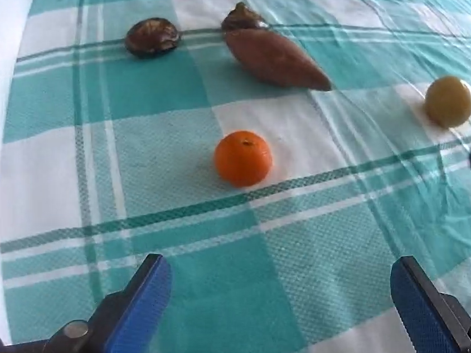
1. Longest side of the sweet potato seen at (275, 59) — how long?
~9.5 centimetres
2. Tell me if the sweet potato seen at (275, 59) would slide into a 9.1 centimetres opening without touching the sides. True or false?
true
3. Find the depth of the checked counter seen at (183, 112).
~23.8 centimetres
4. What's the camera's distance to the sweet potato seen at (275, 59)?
~25.5 centimetres
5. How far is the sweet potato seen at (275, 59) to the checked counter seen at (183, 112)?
~8.1 centimetres
